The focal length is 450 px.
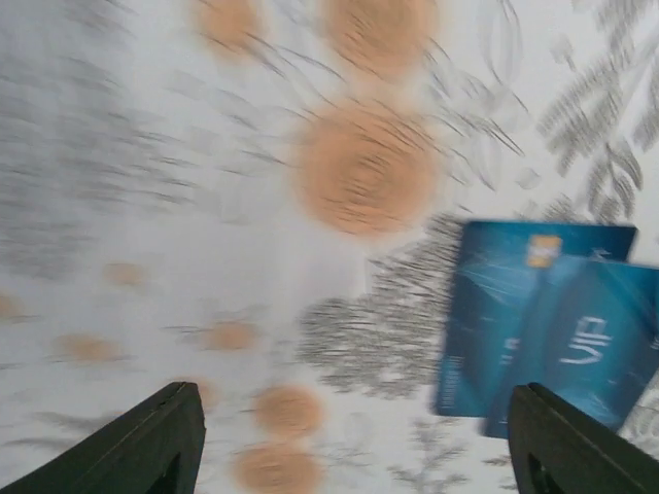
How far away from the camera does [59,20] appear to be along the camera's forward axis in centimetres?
11.6

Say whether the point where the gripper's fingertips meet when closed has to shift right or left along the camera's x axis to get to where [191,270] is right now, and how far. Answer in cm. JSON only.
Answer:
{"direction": "left", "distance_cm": 5.2}

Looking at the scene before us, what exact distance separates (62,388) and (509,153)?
19.1cm

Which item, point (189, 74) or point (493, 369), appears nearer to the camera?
point (189, 74)

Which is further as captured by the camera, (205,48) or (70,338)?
(70,338)

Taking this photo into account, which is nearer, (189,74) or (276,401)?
(189,74)

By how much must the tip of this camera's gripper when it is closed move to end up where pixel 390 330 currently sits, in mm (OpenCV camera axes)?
(16, -5, 61)

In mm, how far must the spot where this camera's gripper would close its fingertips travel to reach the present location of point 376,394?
82

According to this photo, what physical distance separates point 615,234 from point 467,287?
47 mm

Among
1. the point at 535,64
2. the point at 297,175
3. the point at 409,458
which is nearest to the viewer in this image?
the point at 535,64

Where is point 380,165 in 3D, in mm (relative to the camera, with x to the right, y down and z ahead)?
(15, -23, 128)

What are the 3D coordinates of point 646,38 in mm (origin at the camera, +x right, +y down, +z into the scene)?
(78, -51, 105)

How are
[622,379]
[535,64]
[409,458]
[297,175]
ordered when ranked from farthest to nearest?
[409,458] > [622,379] > [297,175] > [535,64]

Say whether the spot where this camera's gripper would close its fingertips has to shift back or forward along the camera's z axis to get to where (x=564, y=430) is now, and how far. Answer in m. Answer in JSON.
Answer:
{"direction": "back", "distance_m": 0.021}

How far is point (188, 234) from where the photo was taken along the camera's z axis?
5.68 inches

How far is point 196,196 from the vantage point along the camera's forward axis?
138 mm

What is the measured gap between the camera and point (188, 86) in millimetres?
122

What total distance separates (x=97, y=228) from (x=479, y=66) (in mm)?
125

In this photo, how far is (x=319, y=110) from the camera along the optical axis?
12.2 centimetres

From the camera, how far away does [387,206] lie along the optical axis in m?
0.134

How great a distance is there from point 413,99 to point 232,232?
68 mm

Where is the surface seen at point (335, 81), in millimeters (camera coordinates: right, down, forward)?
(2, -44, 118)

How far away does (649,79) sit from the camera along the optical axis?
11.0 centimetres

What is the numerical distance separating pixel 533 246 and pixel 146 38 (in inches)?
4.91

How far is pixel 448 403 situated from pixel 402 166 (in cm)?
9.9

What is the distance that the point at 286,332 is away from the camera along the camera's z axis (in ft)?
0.528

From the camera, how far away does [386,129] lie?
12.2 centimetres
